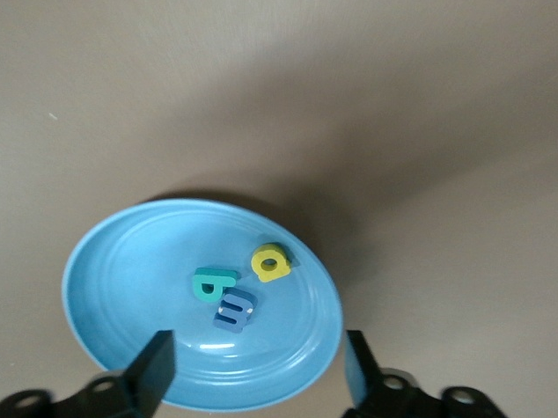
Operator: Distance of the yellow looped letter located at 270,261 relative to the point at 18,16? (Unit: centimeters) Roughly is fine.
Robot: 20 cm
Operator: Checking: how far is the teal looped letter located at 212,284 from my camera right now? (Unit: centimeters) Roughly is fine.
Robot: 25 cm
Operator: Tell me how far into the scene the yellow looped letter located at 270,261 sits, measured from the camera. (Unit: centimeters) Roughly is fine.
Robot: 24 cm
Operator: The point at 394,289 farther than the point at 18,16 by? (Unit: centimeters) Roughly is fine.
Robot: 7 cm
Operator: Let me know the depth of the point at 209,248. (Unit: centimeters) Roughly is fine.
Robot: 24 cm
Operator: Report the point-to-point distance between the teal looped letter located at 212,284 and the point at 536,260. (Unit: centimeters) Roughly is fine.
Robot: 23 cm
